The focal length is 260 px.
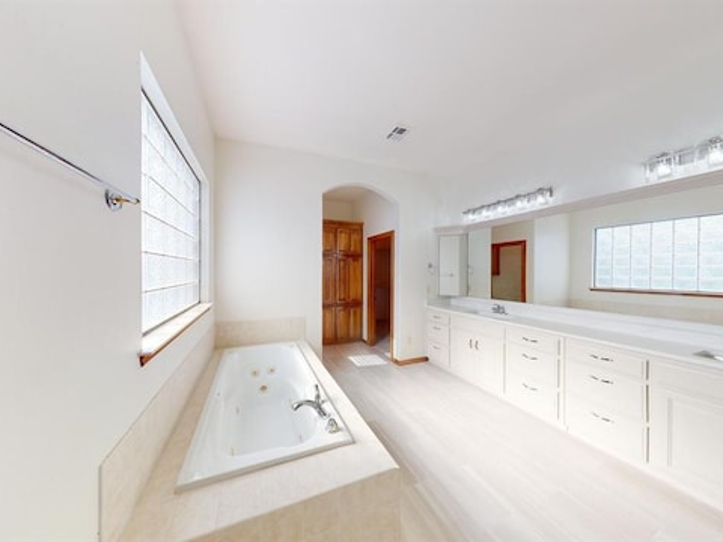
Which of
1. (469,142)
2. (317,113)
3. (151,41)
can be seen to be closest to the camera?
(151,41)

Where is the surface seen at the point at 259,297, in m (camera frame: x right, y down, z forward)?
(-1.11, 0.27, 2.57)

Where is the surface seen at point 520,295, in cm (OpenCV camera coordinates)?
(154, 25, 310)

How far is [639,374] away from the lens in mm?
1984

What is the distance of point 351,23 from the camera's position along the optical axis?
4.64 feet

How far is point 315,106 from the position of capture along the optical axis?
2.06 meters

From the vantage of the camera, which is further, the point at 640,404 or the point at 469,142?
the point at 469,142

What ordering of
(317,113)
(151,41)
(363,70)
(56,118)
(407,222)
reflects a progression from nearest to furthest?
(56,118)
(151,41)
(363,70)
(317,113)
(407,222)

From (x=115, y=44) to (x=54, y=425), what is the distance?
1081 mm

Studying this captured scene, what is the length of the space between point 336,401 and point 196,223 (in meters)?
1.72

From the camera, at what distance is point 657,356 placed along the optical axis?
6.32 feet

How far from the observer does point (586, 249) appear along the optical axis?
2.63 meters

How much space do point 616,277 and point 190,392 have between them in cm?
325

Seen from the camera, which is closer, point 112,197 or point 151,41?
point 112,197

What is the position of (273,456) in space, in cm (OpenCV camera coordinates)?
(-41, 81, 109)

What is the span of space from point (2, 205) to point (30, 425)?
42 cm

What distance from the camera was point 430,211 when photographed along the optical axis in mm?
3739

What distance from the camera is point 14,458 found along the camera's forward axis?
362 mm

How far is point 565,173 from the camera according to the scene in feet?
8.71

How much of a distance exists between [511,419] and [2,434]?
9.59ft

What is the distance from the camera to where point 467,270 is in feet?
11.7

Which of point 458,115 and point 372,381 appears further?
point 372,381

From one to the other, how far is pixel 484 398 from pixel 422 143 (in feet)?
8.39
